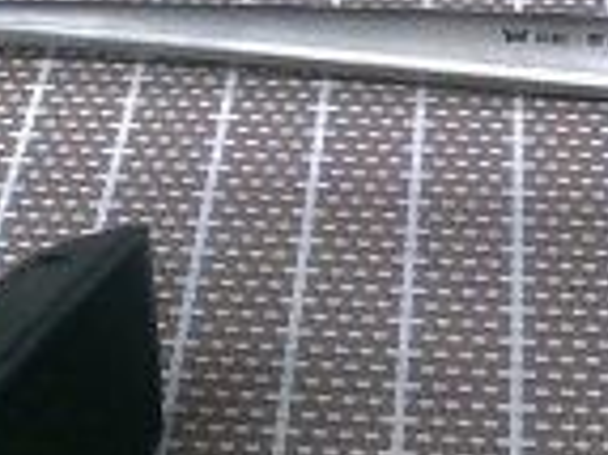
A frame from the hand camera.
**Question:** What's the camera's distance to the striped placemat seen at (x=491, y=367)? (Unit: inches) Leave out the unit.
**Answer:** 4.0

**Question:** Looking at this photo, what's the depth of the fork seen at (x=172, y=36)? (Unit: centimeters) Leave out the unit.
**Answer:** 12.5

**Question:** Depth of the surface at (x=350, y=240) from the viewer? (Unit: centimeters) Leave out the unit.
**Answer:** 11.2

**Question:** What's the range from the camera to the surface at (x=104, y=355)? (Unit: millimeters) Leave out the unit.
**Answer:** 80

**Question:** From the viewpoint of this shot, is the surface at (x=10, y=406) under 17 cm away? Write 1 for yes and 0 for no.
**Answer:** 1

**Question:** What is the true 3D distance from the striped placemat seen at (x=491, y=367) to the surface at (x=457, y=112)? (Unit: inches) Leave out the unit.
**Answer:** 1.4

